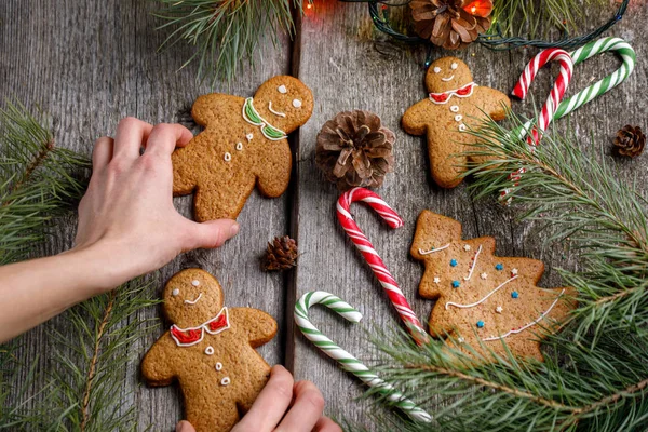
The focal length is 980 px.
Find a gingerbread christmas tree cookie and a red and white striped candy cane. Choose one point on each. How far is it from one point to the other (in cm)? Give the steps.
Gingerbread christmas tree cookie: pixel (484, 291), depth ~ 75.7 cm
Red and white striped candy cane: pixel (375, 256), depth ~ 75.6 cm
Offset in the image plane ~ 8.9 cm
Depth offset = 75.7 - 75.6 = 0.1 cm
Distance = sqrt(offset in the image plane**2 + depth offset**2) = sqrt(8.9**2 + 0.1**2) = 8.9 cm
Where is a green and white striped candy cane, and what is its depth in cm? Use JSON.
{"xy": [346, 355], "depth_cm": 73.9}
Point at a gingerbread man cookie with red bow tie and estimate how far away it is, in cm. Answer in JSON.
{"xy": [451, 117], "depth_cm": 77.4}
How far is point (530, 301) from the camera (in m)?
0.753
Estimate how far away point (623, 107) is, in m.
0.807
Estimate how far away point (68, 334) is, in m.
0.743
